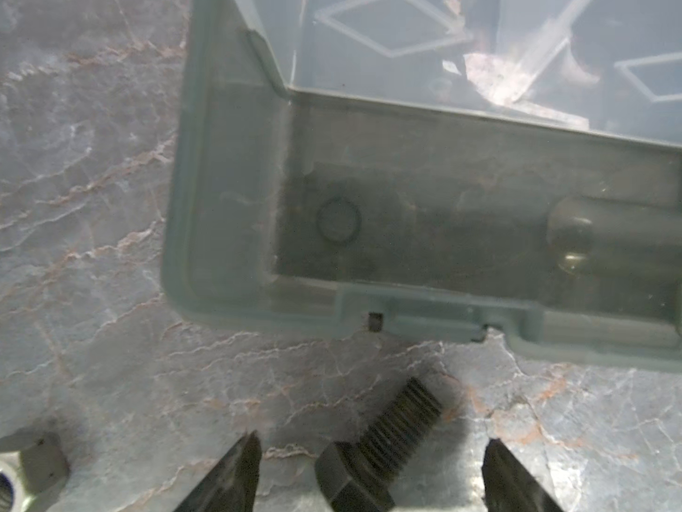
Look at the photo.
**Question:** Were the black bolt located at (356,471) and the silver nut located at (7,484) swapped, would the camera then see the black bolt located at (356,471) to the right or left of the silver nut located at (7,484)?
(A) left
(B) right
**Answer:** A

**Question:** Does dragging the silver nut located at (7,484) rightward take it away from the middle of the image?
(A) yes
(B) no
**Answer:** B

